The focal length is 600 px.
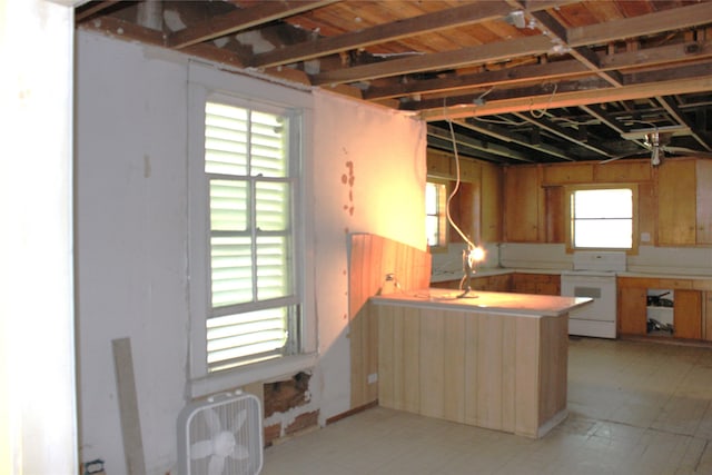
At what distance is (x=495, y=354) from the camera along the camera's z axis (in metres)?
3.99

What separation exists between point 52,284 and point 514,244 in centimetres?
802

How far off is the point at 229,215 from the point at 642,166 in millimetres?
6113

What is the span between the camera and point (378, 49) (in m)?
3.93

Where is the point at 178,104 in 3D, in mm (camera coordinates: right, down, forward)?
(-939, -706, 3156)

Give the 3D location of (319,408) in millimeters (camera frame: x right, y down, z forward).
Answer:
(-245, 1161, 4043)

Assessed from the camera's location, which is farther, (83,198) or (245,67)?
(245,67)

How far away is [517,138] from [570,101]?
6.84ft

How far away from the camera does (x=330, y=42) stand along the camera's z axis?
3.24 meters

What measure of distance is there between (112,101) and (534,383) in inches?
117

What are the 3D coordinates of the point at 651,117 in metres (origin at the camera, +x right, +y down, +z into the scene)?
(2.90, -1.18, 5.86)

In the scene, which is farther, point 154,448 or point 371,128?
point 371,128

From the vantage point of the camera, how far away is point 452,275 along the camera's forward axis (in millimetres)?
7078

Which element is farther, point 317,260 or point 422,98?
point 422,98

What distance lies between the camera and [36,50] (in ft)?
4.30

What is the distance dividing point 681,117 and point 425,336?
2.90m

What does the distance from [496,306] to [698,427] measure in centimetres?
159

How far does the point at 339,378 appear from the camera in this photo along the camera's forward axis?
4219 millimetres

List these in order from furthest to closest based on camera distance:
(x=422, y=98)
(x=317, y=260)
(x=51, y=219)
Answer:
(x=422, y=98) → (x=317, y=260) → (x=51, y=219)

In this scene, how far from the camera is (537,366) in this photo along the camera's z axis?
3.81 metres

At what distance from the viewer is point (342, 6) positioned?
3.14 m

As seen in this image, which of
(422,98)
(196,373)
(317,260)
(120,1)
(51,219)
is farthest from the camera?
(422,98)

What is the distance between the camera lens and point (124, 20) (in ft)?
9.63
